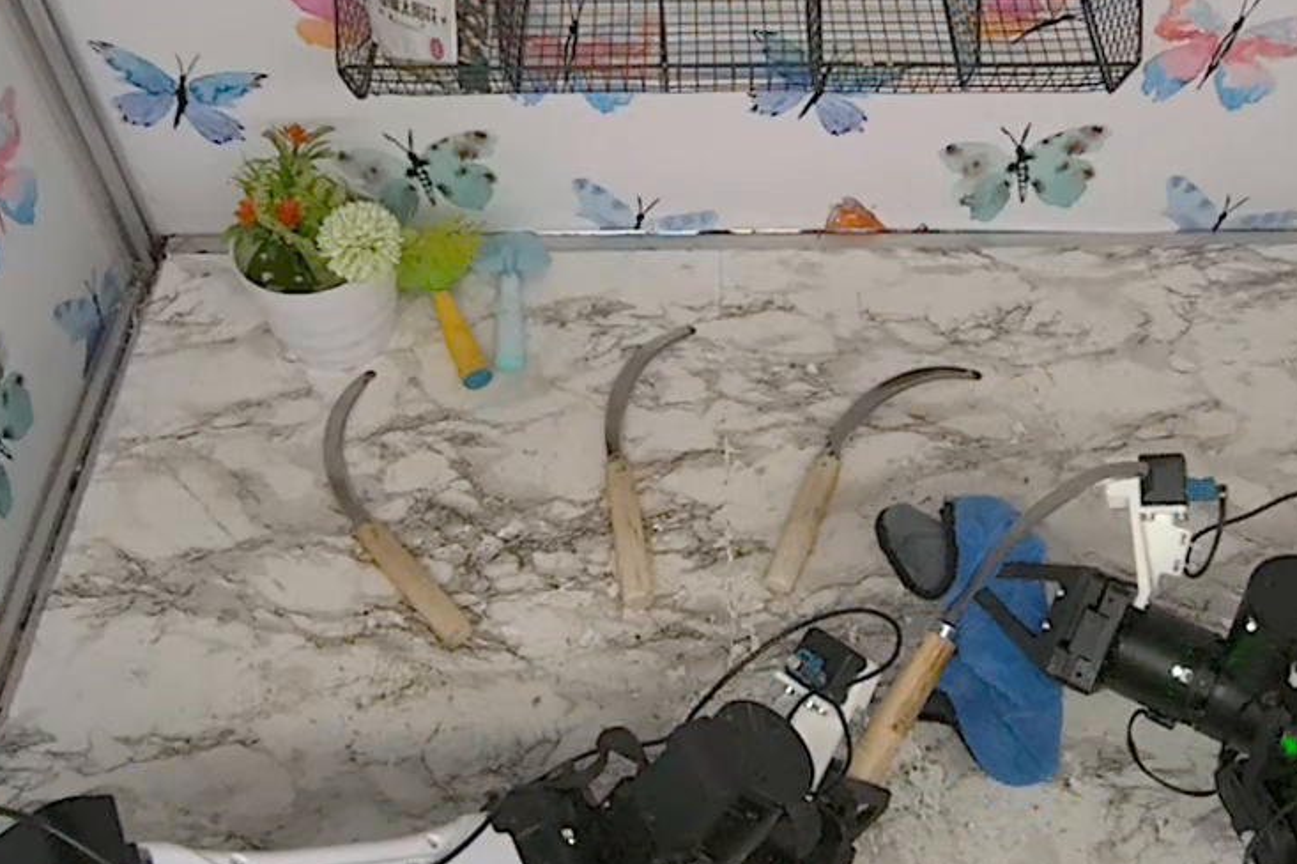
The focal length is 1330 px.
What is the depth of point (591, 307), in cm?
118.6
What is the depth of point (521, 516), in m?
1.045
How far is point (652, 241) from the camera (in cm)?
126.7
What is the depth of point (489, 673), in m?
0.962
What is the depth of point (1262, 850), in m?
0.688
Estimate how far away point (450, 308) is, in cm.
116.5
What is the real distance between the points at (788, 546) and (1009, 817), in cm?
24.8
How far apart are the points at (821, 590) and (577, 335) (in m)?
0.324
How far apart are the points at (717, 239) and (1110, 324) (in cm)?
36.8
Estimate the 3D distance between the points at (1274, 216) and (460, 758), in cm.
88.8
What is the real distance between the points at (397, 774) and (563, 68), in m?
0.581
